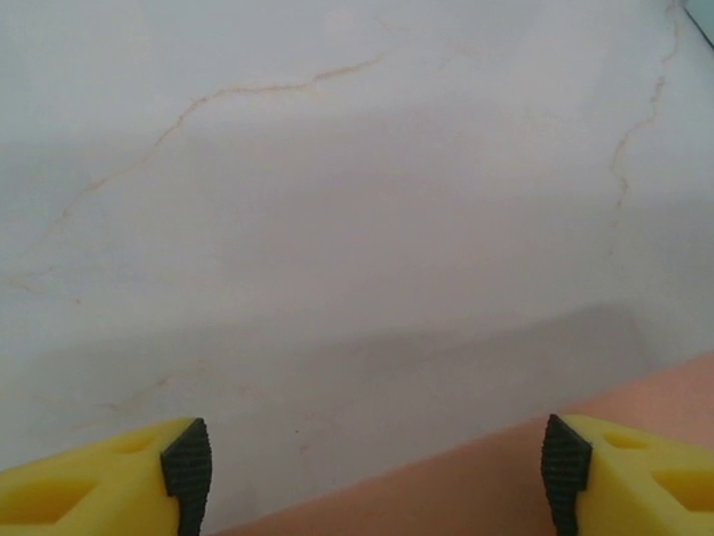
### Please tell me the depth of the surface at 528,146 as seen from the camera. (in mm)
193 millimeters.

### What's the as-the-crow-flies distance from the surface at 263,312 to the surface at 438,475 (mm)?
74 millimeters.

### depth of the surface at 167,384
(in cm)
14.3 centimeters.

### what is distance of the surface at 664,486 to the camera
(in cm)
7.0 centimeters.

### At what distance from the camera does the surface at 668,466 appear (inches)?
2.8 inches.

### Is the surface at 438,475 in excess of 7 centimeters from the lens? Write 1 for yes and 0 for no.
1

